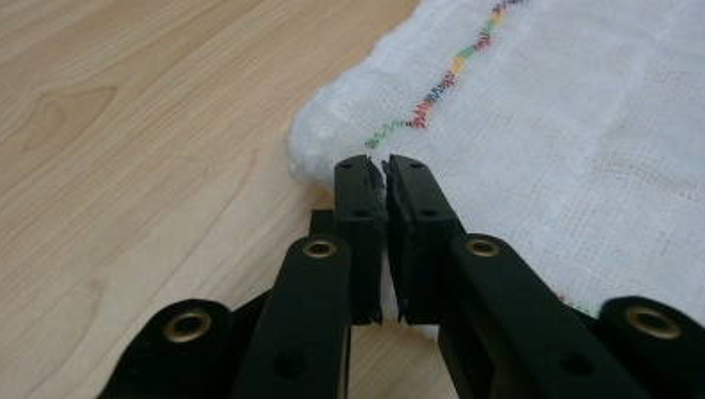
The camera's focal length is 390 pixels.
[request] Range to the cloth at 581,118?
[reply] ~14.9 centimeters
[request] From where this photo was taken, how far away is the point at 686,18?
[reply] ~16.9 centimeters
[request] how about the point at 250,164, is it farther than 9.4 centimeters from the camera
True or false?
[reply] true
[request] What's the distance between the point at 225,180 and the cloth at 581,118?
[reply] ~13.6 centimeters
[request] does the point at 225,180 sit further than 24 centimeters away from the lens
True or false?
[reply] false
